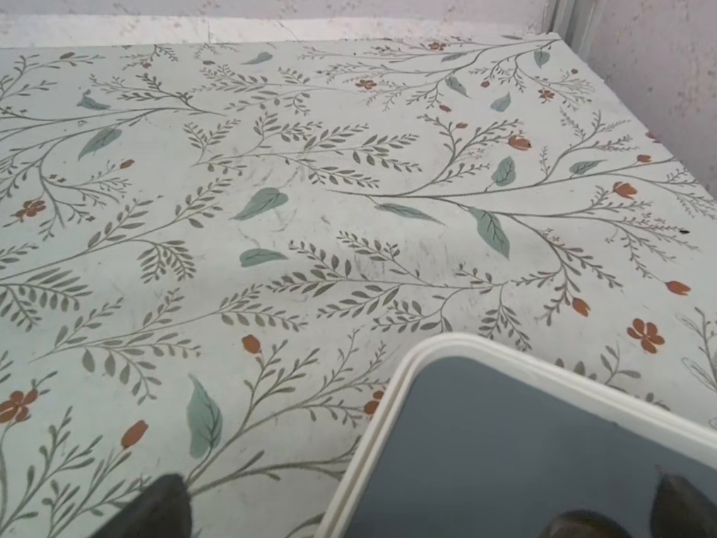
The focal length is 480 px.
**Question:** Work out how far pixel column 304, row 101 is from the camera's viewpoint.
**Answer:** I'd estimate 0.359 metres.

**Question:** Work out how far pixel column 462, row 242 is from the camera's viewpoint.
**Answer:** I'd estimate 0.264 metres.

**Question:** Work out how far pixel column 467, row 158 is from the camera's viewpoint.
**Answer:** I'd estimate 0.317 metres.

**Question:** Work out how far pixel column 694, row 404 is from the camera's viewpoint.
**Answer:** I'd estimate 0.196 metres.

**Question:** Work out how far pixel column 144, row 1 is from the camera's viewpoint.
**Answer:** I'd estimate 0.423 metres.

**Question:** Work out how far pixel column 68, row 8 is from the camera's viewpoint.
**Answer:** I'd estimate 0.422 metres.

